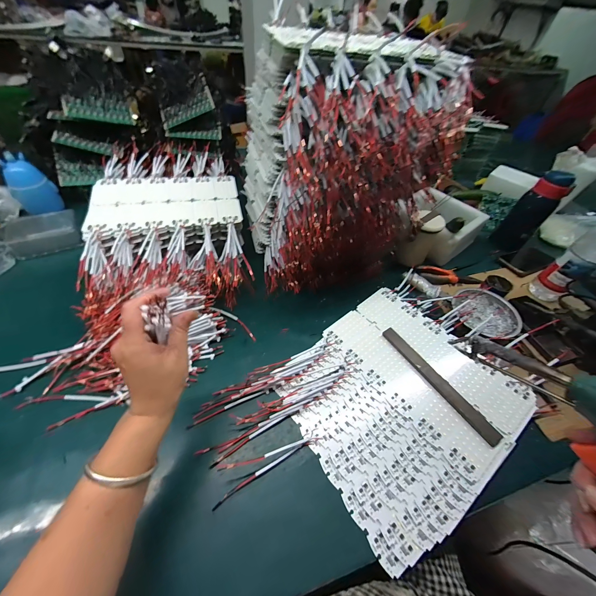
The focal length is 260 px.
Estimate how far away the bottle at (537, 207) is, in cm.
66.3
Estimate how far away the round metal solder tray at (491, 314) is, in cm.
55.7
